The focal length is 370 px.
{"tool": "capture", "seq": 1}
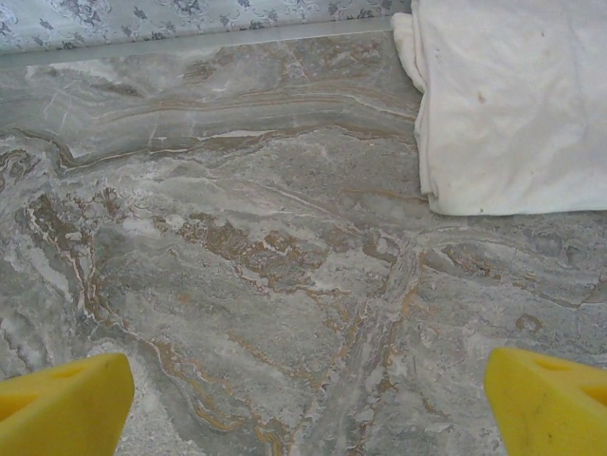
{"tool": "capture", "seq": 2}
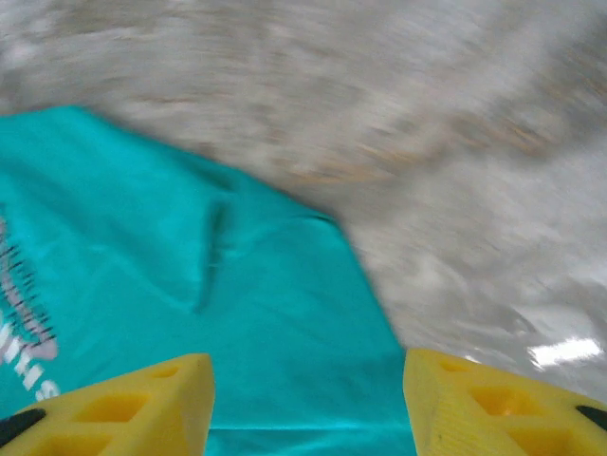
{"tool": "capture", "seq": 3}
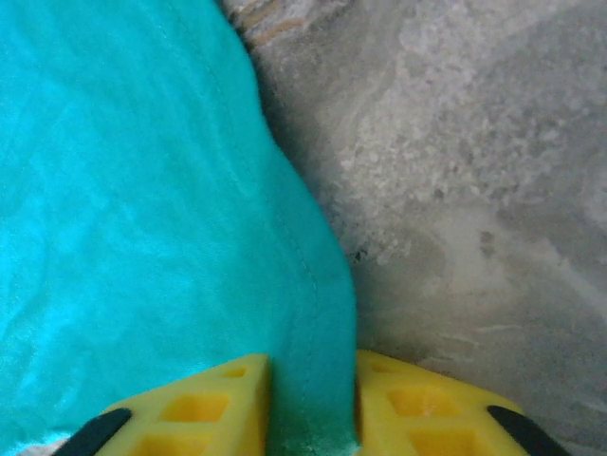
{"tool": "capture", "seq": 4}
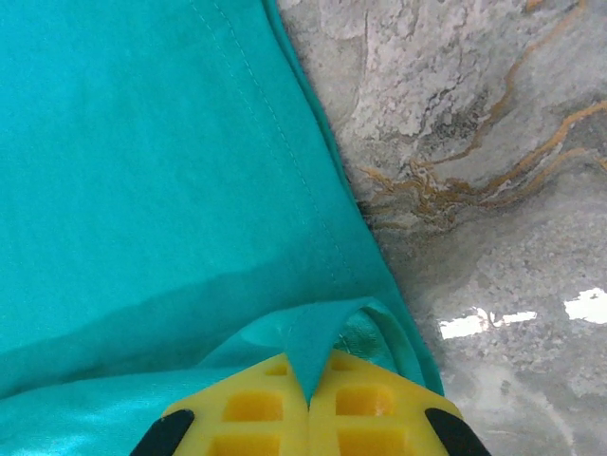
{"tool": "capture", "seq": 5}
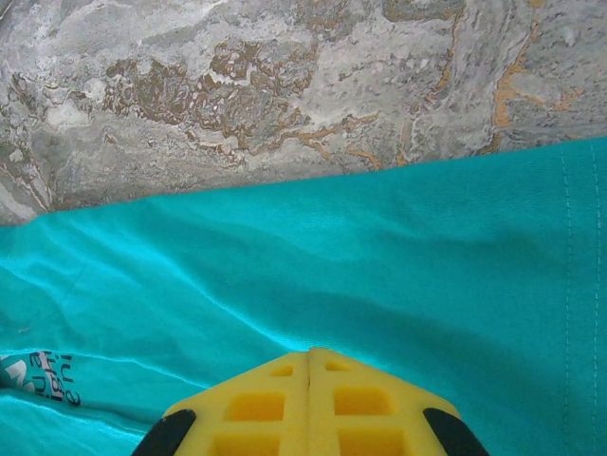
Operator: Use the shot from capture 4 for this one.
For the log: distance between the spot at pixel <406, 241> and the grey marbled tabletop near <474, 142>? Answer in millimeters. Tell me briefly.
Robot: approx 32 mm
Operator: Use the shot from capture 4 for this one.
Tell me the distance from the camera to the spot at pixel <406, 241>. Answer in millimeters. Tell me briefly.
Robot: The spot at pixel <406, 241> sits about 106 mm away.
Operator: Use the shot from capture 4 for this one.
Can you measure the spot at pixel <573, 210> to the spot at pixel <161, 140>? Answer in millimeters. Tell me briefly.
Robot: Around 120 mm.
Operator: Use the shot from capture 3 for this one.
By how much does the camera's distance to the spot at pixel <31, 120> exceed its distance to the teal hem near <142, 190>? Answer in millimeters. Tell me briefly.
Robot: The spot at pixel <31, 120> is 21 mm farther back.
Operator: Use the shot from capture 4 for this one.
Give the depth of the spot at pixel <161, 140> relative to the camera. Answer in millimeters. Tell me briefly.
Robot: 122 mm or so.
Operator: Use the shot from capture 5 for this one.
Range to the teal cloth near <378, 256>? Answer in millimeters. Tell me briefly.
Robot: About 125 mm from the camera.
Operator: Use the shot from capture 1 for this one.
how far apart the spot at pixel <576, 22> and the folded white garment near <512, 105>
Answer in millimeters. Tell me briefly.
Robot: Close to 92 mm.
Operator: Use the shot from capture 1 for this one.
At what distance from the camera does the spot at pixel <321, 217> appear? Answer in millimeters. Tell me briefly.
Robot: It's about 284 mm away.
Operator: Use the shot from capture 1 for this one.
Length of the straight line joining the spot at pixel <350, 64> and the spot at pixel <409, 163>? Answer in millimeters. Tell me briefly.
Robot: It's about 117 mm.
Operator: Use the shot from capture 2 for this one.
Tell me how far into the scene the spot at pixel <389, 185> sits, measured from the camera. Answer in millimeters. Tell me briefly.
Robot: Maybe 206 mm.
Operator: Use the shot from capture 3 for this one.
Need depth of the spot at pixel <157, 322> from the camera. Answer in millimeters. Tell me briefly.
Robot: Maybe 126 mm.
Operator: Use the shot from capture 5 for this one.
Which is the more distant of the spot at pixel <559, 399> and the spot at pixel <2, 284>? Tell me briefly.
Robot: The farther one is the spot at pixel <2, 284>.
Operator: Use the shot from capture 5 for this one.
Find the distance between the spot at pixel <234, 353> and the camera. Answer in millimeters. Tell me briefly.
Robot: The camera is 164 mm from the spot at pixel <234, 353>.
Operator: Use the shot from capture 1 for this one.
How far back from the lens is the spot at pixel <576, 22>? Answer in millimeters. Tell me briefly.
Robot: It's roughly 290 mm from the lens.
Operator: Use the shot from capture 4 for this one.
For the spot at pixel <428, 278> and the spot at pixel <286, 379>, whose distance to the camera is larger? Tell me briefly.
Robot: The more distant is the spot at pixel <428, 278>.
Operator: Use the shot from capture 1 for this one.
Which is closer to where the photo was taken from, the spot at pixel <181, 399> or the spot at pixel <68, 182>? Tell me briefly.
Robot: The spot at pixel <181, 399>.
